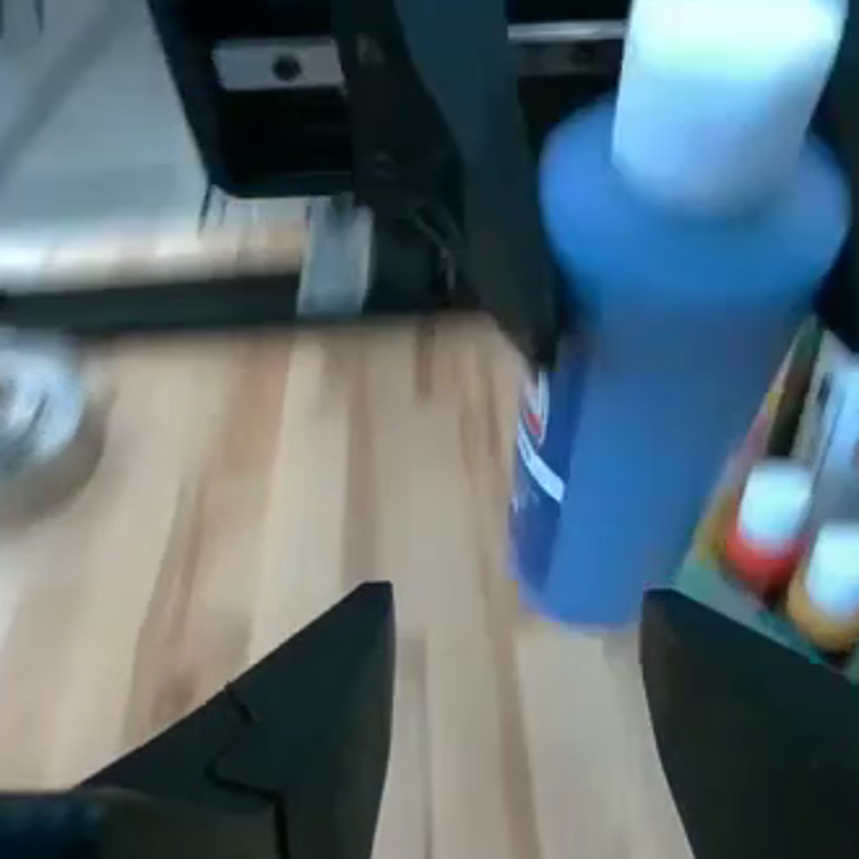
### Gust hitting the blue bottle at (691, 191) on its outward-facing side: would it move left or right in the photo?
Left

### If the white cap at (727, 63) were pushed a little toward the right edge of the frame, would it get farther from the centre?
Yes

